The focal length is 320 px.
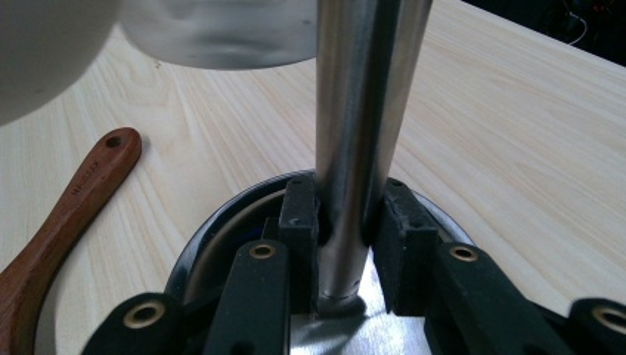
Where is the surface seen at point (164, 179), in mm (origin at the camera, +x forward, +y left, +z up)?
(186, 86, -1)

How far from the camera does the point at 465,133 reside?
21.6 cm

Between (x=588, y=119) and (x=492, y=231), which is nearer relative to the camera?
(x=492, y=231)

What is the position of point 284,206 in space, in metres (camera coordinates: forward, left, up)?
(0.082, 0.007, -0.007)

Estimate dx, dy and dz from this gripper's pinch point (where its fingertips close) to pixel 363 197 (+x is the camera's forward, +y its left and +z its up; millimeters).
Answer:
(-36, -3, 2)

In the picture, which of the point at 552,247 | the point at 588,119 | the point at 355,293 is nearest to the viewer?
the point at 355,293

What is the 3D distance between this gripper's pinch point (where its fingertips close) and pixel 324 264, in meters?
0.026

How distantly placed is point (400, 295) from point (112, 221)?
0.513ft

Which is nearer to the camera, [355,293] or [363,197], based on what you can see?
[363,197]

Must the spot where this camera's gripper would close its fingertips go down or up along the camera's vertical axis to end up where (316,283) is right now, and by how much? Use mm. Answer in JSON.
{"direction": "down", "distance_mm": 20}

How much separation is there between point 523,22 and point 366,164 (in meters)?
1.332

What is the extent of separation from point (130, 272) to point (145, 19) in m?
0.268

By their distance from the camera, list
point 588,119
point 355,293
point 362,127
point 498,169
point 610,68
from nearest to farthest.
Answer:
point 362,127, point 355,293, point 498,169, point 588,119, point 610,68

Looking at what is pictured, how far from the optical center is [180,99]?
0.778ft

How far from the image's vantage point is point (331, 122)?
6.5 centimetres

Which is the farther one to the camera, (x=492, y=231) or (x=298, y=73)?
(x=298, y=73)

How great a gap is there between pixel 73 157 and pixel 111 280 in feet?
0.317

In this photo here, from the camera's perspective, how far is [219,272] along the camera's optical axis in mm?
137

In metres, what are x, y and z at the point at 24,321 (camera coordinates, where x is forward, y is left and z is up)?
(0.127, 0.115, -0.057)

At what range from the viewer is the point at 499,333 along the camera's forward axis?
0.048 meters

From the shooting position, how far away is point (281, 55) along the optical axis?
0.918 feet

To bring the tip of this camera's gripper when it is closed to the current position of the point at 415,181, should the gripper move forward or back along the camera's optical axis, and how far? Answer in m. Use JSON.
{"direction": "forward", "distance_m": 0.077}

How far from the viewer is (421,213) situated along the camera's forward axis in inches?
3.02

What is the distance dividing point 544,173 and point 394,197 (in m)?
0.160

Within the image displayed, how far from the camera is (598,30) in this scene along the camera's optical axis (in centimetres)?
125.3

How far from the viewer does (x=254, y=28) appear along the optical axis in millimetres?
311

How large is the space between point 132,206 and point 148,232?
0.022 meters
